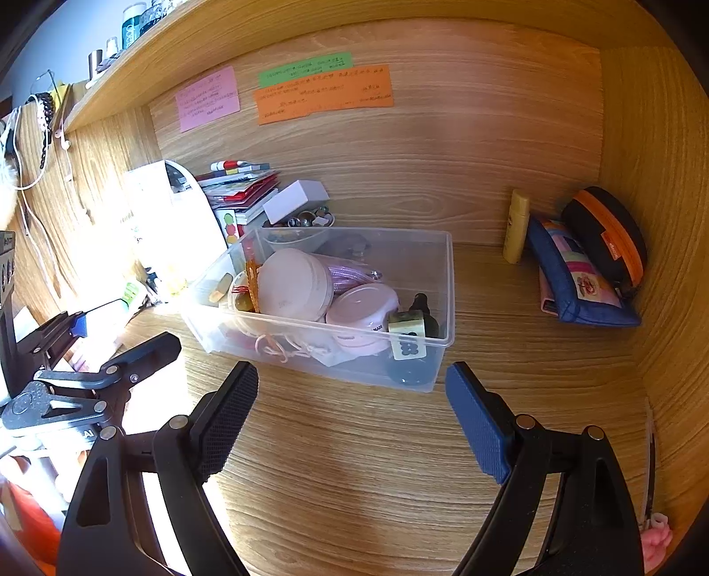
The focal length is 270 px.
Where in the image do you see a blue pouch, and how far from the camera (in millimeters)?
[576,274], 212 millimeters

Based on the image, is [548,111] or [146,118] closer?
[548,111]

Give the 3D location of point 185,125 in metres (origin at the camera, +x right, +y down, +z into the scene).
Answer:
(-0.303, -0.312, 0.361)

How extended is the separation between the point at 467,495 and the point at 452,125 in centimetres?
39.7

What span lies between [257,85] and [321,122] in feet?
0.41

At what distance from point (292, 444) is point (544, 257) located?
328 millimetres

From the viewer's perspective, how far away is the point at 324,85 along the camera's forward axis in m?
0.29

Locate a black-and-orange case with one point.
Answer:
(607, 235)

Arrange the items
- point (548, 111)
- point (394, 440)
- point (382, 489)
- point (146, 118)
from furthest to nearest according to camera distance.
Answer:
point (146, 118) → point (548, 111) → point (394, 440) → point (382, 489)

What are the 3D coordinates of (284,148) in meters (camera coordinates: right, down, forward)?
(-0.102, -0.227, 0.371)

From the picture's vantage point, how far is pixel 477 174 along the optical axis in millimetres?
324

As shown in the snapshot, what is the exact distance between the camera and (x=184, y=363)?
27.3 centimetres

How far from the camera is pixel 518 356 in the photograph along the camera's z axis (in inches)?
8.91

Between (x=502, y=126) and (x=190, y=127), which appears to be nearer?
(x=502, y=126)

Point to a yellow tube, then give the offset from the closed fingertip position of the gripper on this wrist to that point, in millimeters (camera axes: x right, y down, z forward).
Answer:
(516,226), offset (216, -128, 175)

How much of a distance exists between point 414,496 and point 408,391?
0.303ft

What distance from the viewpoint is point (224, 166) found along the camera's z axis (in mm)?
391

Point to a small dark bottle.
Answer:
(421, 305)

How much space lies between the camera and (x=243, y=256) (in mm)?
330

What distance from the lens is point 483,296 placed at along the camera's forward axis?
0.30 meters

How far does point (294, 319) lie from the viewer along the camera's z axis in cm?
20.2
